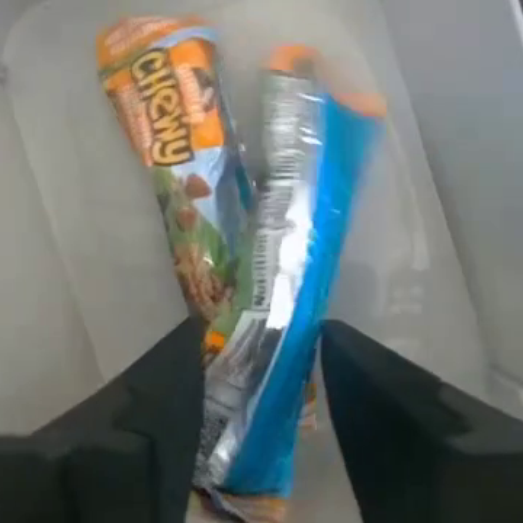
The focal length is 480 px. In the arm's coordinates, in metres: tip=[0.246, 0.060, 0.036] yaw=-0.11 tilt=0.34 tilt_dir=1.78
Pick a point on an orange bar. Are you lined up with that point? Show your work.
Orange bar: pixel (173, 160)
Spot straight below the gripper: (267, 342)
Error right in the image ≈ -0.026 m
Error up in the image ≈ 0.045 m
Image right, in the arm's axes = (cos(yaw), sin(yaw)) = (cos(-0.11), sin(-0.11)) = (0.994, -0.110)
Image up, in the arm's axes = (-sin(yaw), cos(yaw)) = (0.110, 0.994)
Move = error right × image right + error up × image up = -0.026 × (0.994, -0.110) + 0.045 × (0.110, 0.994) = (-0.021, 0.048) m
Goal = tip + move = (0.246, 0.060) + (-0.021, 0.048) = (0.225, 0.108) m
Distance to move = √((-0.021)² + 0.048²) = 0.052 m
Lined up (within 0.02 m)? 0.052 ≥ 0.02, so no
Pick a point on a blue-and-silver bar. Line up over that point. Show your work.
Blue-and-silver bar: pixel (289, 276)
Spot straight below the gripper: (267, 342)
Error right in the image ≈ 0.004 m
Error up in the image ≈ 0.016 m
Image right, in the arm's axes = (cos(yaw), sin(yaw)) = (cos(-0.11), sin(-0.11)) = (0.994, -0.110)
Image up, in the arm's axes = (-sin(yaw), cos(yaw)) = (0.110, 0.994)
Move = error right × image right + error up × image up = 0.004 × (0.994, -0.110) + 0.016 × (0.110, 0.994) = (0.006, 0.015) m
Goal = tip + move = (0.246, 0.060) + (0.006, 0.015) = (0.252, 0.075) m
Distance to move = √(0.006² + 0.015²) = 0.016 m
Lined up already (within 0.02 m)? 0.016 < 0.02, so yes
